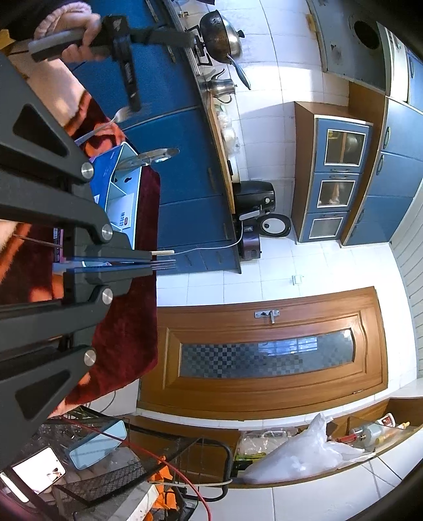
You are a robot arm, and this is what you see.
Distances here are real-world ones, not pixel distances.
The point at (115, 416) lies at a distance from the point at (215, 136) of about 1.65 meters.
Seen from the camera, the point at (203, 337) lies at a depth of 1.38 meters.
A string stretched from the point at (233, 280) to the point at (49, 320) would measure 1.58 meters.
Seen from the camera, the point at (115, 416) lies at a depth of 0.94 meters.
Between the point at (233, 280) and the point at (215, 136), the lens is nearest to the point at (215, 136).
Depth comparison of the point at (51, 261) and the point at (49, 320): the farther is the point at (51, 261).
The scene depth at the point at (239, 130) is 1.08 meters.
